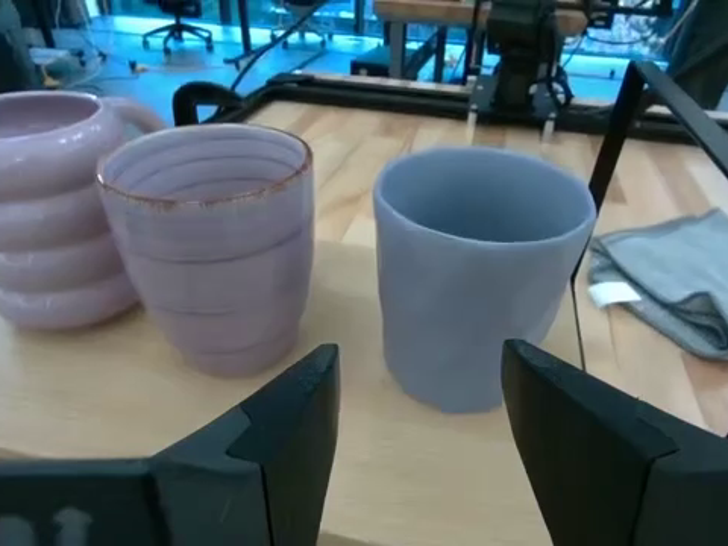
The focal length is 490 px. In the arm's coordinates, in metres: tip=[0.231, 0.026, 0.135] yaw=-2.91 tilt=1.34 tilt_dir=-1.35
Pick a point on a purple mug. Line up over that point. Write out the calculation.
Purple mug: pixel (205, 184)
Going straight down, the gripper lands: below the image
Error right in the image ≈ -0.093 m
Error up in the image ≈ 0.148 m
Image right, in the arm's axes = (cos(yaw), sin(yaw)) = (cos(-2.91), sin(-2.91)) = (-0.973, -0.230)
Image up, in the arm's axes = (-sin(yaw), cos(yaw)) = (0.230, -0.973)
Move = error right × image right + error up × image up = -0.093 × (-0.973, -0.230) + 0.148 × (0.230, -0.973) = (0.125, -0.123) m
New position = tip + move = (0.231, 0.026) + (0.125, -0.123) = (0.356, -0.097) m
Length of the move = √(0.125² + (-0.123)²) = 0.175 m
Lined up before the move (within 0.02 m)? 0.175 ≥ 0.02, so no
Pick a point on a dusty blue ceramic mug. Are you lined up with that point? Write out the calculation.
Dusty blue ceramic mug: pixel (484, 214)
Going straight down, the gripper lands: below the image
Error right in the image ≈ 0.046 m
Error up in the image ≈ 0.140 m
Image right, in the arm's axes = (cos(yaw), sin(yaw)) = (cos(-2.91), sin(-2.91)) = (-0.973, -0.230)
Image up, in the arm's axes = (-sin(yaw), cos(yaw)) = (0.230, -0.973)
Move = error right × image right + error up × image up = 0.046 × (-0.973, -0.230) + 0.140 × (0.230, -0.973) = (-0.013, -0.147) m
New position = tip + move = (0.231, 0.026) + (-0.013, -0.147) = (0.218, -0.121) m
Length of the move = √((-0.013)² + (-0.147)²) = 0.148 m
Lined up (within 0.02 m)? 0.148 ≥ 0.02, so no
